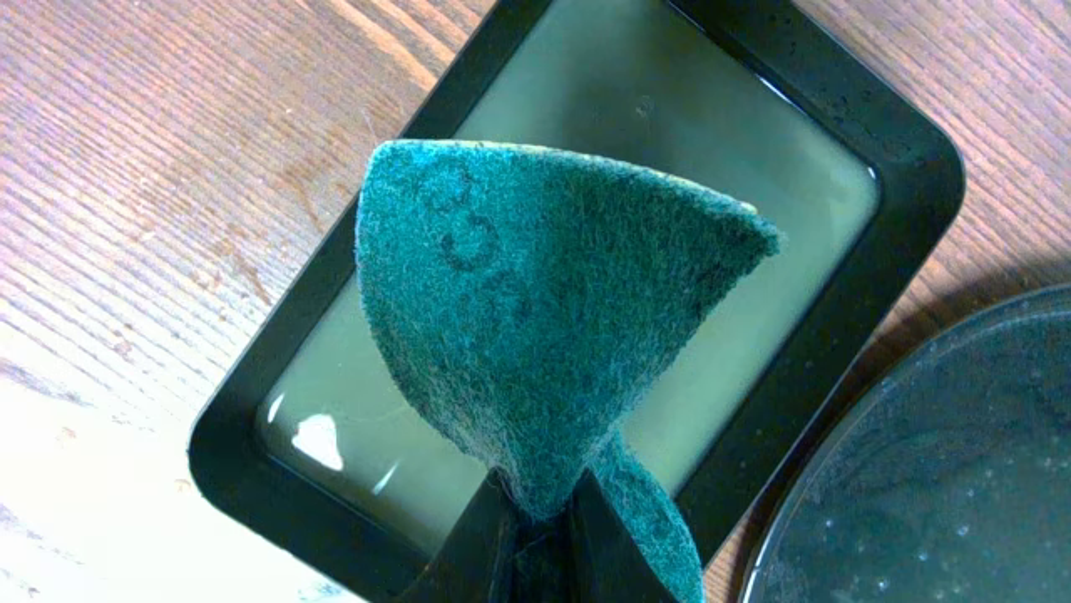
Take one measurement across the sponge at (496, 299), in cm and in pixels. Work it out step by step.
Actual size ≈ 5.0 cm
Endpoints: (357, 239), (661, 371)
Size in pixels = √((661 − 357)² + (371 − 239)²) = 331 px
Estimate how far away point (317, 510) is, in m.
0.220
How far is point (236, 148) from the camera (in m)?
0.220
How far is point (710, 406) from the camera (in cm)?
24.6
